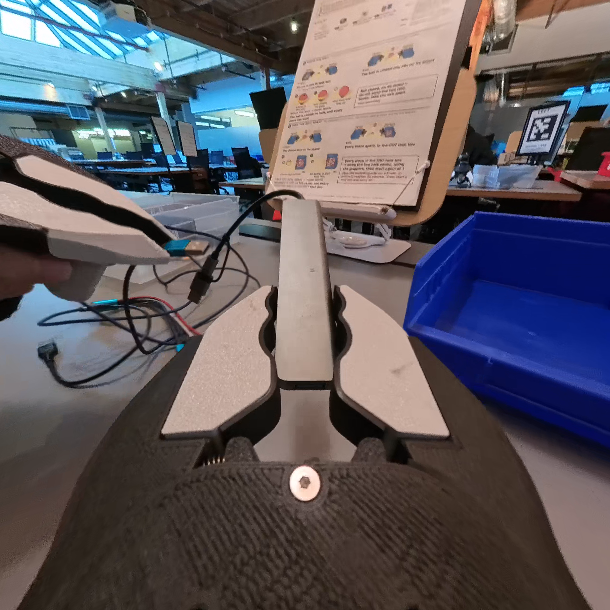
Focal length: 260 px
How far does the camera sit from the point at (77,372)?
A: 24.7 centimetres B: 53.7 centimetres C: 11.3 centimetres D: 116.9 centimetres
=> A
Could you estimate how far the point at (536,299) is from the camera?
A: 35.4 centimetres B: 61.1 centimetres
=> A
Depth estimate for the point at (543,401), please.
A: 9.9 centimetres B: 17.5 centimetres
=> B
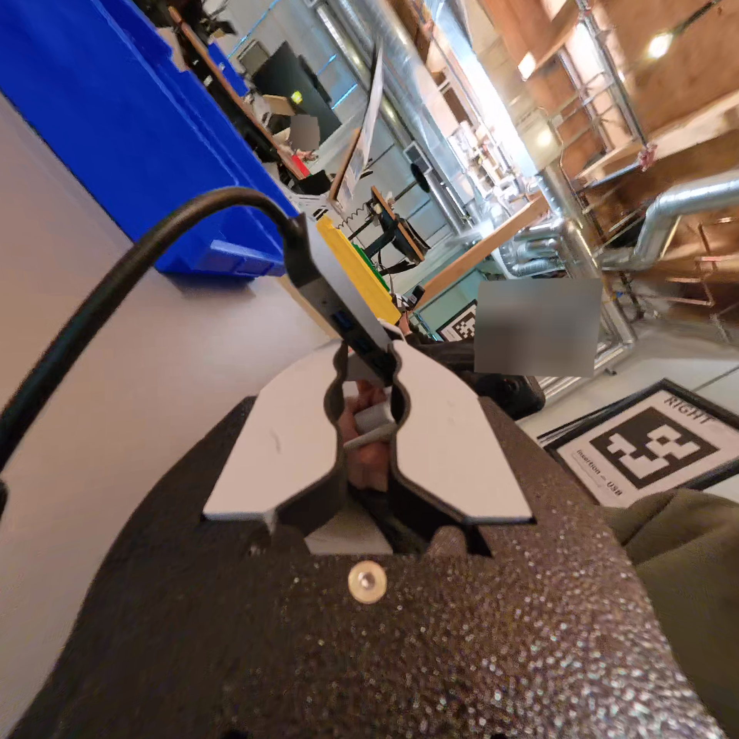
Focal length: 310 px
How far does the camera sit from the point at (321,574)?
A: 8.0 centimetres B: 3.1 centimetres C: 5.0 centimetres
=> C
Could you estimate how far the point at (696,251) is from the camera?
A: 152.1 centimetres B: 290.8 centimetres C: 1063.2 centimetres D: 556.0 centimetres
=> B
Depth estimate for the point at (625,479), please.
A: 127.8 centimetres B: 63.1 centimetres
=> B
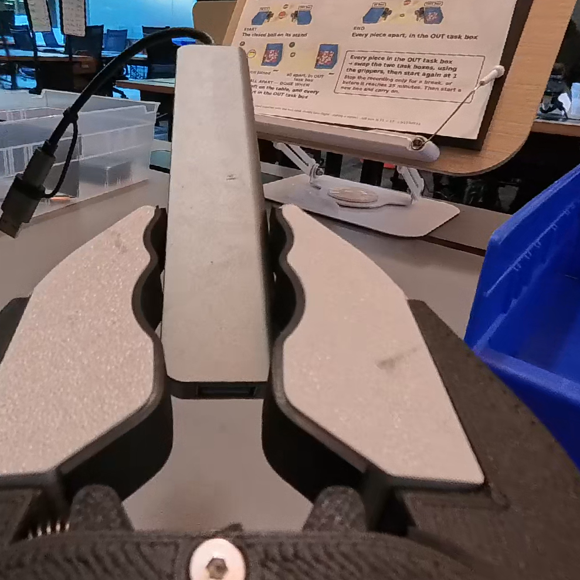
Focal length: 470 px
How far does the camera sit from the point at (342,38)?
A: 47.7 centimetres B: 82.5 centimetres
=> A
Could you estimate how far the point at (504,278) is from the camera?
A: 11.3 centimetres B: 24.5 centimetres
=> B
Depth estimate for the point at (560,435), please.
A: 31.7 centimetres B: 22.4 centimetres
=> B
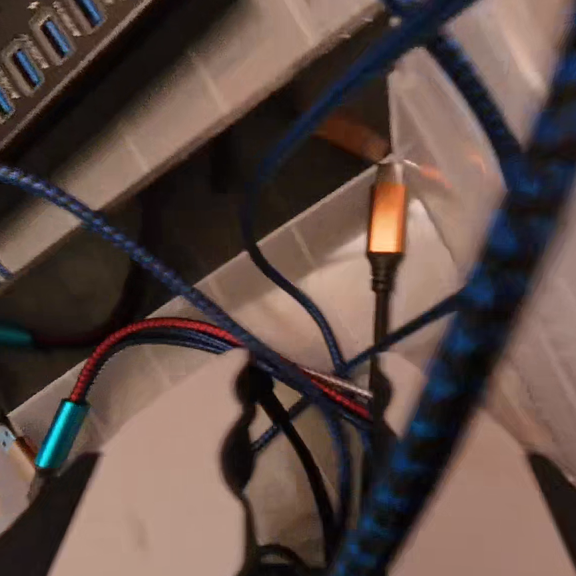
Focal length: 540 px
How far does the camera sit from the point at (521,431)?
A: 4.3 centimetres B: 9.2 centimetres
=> B
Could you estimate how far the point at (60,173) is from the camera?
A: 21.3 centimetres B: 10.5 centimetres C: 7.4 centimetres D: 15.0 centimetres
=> A
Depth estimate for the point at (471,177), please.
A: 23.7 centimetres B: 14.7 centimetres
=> B
